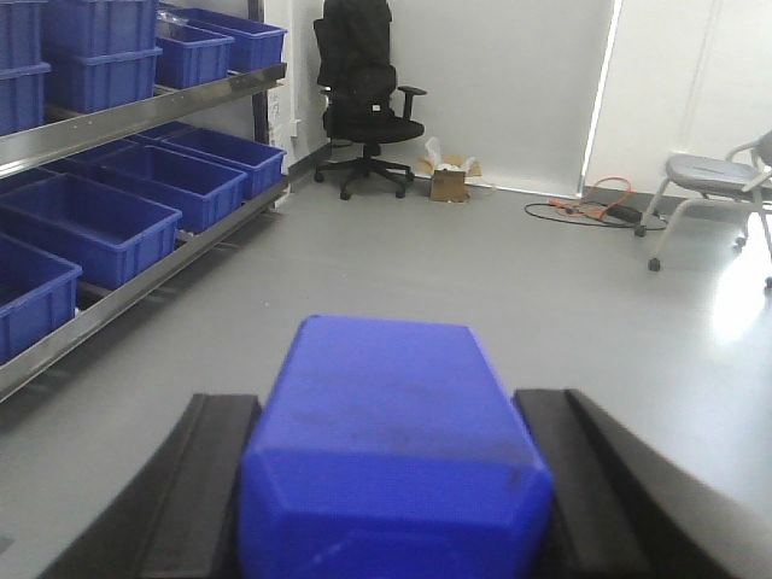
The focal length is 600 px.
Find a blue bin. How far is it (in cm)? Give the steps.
Pixel: (392, 463)
Opposite edges: (246, 447), (534, 447)
Size in the image = 534 - 246 = 288 px
Real size ≈ 3.9 cm
Distance from the camera = focal length * real size / size in the image = 600 * 3.9 / 288 = 8.1 cm
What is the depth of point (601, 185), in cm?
351.1
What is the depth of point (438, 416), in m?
0.089
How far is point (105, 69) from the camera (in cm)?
161.7
